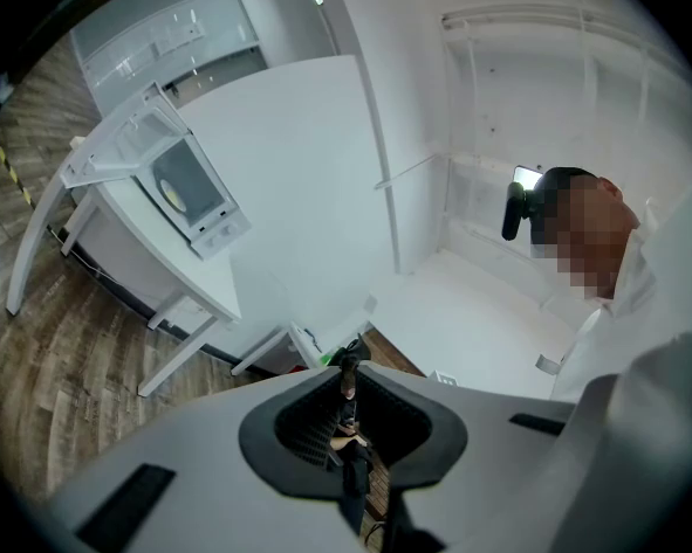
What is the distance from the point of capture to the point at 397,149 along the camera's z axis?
4.266ft

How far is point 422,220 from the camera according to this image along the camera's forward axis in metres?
2.00

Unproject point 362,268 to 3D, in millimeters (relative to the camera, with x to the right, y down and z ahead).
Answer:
(175, -88, 1886)

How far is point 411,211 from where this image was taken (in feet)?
5.90

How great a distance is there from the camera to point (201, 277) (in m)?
0.55

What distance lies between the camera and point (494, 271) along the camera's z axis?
6.637ft

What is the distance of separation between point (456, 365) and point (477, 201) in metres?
1.95

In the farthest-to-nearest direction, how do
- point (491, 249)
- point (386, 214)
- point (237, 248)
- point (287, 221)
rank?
point (491, 249), point (386, 214), point (287, 221), point (237, 248)

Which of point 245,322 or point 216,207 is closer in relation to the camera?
point 216,207

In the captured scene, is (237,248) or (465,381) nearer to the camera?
(237,248)

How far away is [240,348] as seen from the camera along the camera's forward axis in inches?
56.35

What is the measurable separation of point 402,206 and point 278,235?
122.5cm

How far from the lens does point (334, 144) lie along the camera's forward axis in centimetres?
106.2

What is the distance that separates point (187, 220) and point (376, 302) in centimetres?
198.7

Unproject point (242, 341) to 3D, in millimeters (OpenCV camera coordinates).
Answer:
(-931, 588, 1418)

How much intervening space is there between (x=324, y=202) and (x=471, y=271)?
2189mm

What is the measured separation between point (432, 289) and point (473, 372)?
44.35 inches

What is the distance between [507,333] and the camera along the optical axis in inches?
61.78

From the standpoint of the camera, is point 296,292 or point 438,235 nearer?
point 296,292

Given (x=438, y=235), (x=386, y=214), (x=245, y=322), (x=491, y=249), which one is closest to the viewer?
(x=245, y=322)

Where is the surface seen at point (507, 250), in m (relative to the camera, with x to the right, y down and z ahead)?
(2.011, -0.334, 1.752)

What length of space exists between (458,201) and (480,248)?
704 mm

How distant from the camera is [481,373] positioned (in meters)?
1.44
